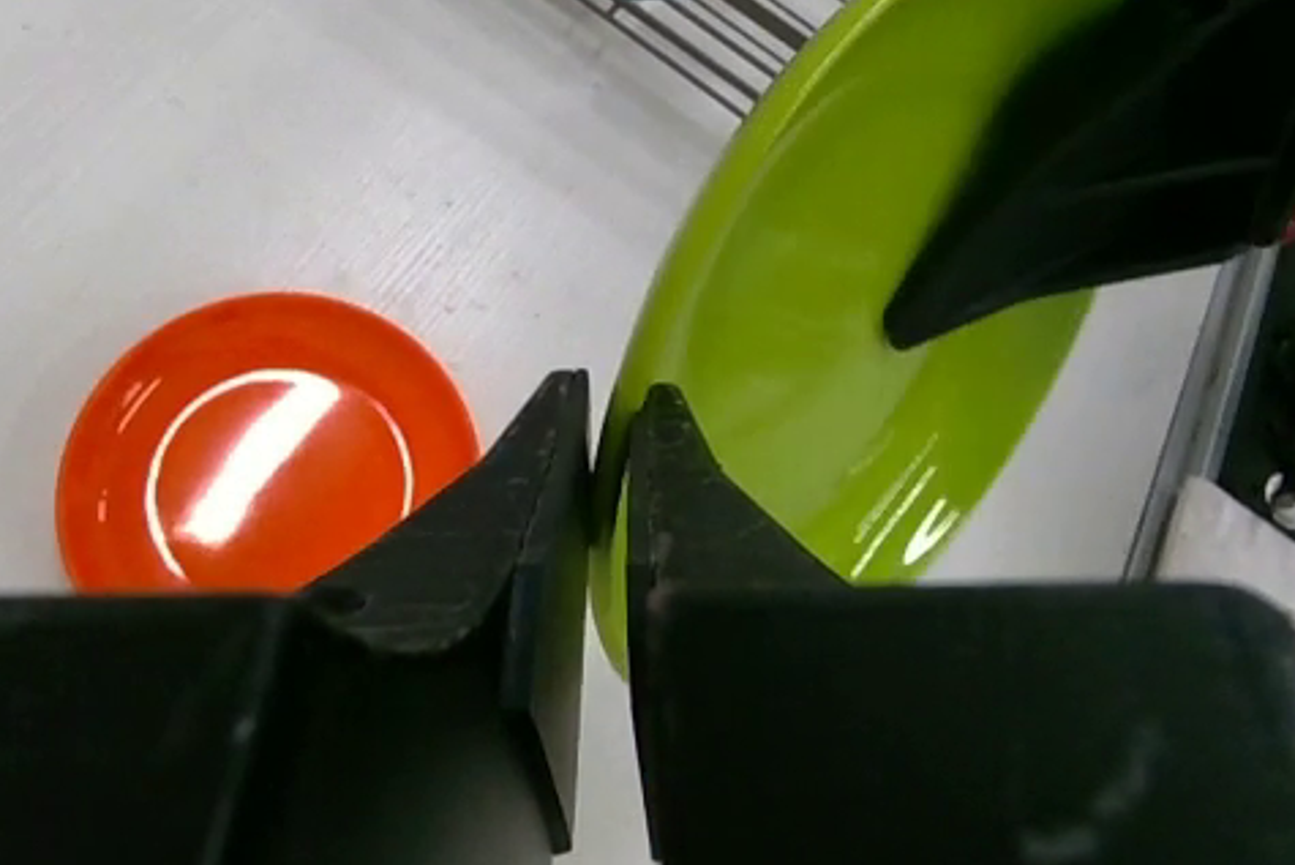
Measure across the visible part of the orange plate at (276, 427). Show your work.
Physical size ≈ 14.7 cm
Opposite edges: (67, 444), (476, 437)
Size in the image = √((476 − 67)² + (444 − 437)²) = 409 px
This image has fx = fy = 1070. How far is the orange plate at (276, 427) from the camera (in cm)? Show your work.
Distance = focal length × physical size ÷ size in the image = 1070 × 14.7 ÷ 409 = 38.5 cm
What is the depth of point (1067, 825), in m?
0.03
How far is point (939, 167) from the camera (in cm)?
19.2
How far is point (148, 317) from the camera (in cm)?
41.7
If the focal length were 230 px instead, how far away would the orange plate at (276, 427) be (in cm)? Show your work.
Distance = focal length × physical size ÷ size in the image = 230 × 14.7 ÷ 409 = 8.3 cm
